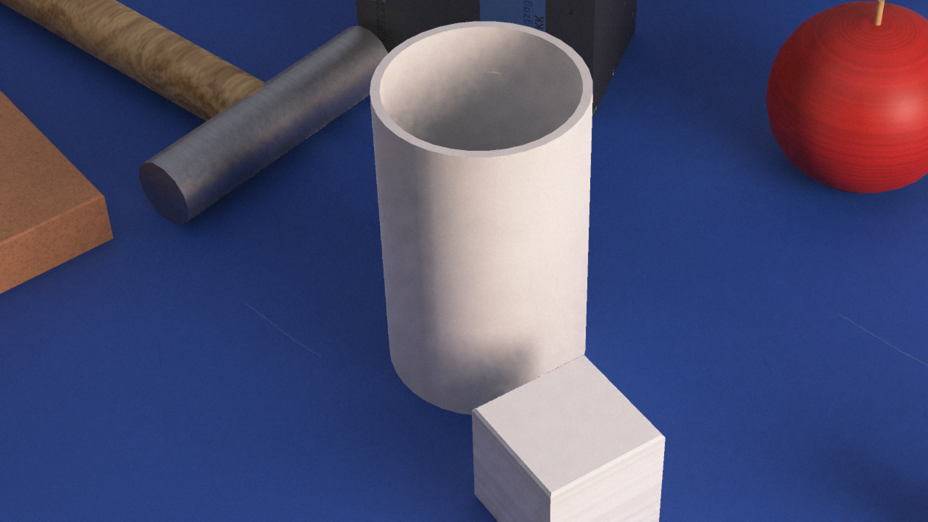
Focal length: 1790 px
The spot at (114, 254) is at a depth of 25.9 inches.
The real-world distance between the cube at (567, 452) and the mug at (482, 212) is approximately 3.0 inches.
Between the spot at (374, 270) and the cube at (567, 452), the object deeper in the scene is the spot at (374, 270).
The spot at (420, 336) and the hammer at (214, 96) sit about 6.4 inches from each other.
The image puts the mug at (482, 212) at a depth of 21.1 inches.
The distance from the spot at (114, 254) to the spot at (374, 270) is 3.8 inches.
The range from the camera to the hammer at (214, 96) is 27.2 inches.
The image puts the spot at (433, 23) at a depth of 27.7 inches.
